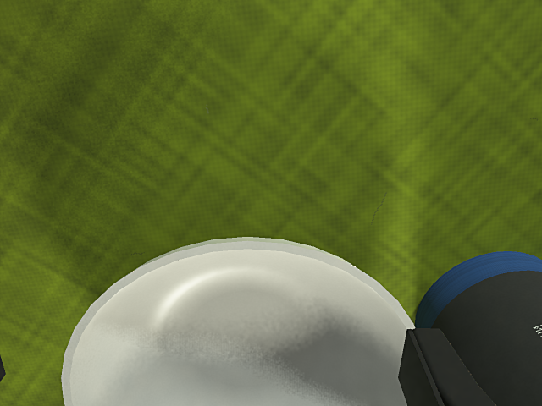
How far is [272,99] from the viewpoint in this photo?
16.2 cm

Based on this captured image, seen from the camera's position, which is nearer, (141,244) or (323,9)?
(323,9)

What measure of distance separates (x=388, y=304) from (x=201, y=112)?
0.312ft

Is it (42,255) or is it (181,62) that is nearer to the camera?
(181,62)

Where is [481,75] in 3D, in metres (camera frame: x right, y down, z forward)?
(0.075, -0.045, 0.162)

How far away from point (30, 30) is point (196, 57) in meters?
0.054

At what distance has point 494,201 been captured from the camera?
184 mm

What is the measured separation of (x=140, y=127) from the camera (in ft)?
0.538

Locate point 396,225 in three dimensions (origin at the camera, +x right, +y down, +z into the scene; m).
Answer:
(0.051, 0.009, 0.186)

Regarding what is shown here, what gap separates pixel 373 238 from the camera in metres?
0.188

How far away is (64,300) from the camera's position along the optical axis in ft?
0.634

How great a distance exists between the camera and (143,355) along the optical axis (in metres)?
0.197

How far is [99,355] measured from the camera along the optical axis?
0.180 metres

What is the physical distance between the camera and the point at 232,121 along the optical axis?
0.541 ft

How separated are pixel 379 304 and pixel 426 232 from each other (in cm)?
3.9

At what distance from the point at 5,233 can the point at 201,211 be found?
77mm

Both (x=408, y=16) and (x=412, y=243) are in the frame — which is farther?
(x=412, y=243)
